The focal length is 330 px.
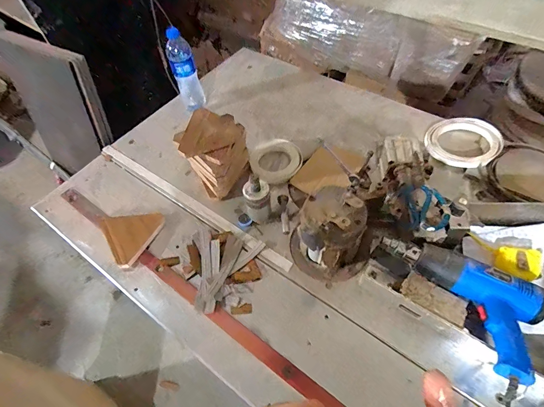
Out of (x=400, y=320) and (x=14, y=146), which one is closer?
(x=400, y=320)

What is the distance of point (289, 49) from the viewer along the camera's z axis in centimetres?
183.7

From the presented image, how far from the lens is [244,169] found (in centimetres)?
84.9

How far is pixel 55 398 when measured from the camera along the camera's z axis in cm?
113.2

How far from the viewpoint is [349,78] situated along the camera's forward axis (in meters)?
1.675

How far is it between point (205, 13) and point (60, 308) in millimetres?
2231

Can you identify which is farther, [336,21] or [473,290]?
[336,21]

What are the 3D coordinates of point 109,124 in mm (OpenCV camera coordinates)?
(-798, -392, 1640)

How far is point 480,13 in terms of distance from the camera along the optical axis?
88.5 cm

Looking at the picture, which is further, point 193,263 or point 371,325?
point 193,263

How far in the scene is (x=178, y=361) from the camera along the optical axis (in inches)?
55.15

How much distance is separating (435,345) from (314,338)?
212 millimetres

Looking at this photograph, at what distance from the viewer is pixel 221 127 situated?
731 mm

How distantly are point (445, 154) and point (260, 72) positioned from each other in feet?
2.124

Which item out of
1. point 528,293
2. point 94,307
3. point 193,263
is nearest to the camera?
point 528,293

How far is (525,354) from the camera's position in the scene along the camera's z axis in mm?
497

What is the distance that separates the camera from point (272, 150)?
2.933 ft

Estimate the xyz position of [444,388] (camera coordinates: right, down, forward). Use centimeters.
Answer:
(11.4, 12.3, 22.0)

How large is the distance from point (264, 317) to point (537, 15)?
3.175 feet

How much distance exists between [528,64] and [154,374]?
2048 millimetres

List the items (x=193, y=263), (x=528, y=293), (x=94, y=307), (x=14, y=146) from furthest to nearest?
(x=14, y=146), (x=94, y=307), (x=193, y=263), (x=528, y=293)

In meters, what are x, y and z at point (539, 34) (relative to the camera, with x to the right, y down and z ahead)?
(0.667, -0.421, 0.830)

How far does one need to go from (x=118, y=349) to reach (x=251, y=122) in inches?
51.14
